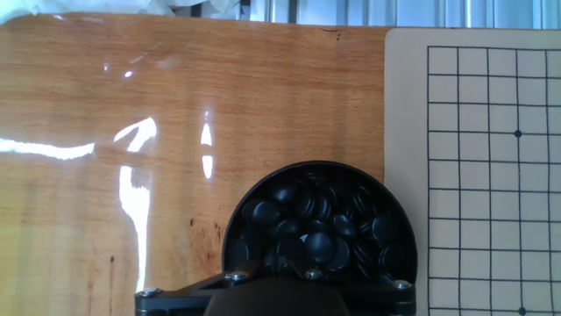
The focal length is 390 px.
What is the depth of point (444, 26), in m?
0.322
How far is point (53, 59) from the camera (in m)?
0.316
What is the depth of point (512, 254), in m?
0.307
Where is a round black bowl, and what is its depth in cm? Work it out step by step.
Position in the image: (312, 191)
Endpoints: (234, 212), (410, 226)
Size in the image = sqrt((410 - 234)^2 + (226 - 212)^2) = 177 px
True size: about 12.0 cm
Depth = focal length * true size / size in the image = 390 * 12.0 / 177 = 26.4 cm
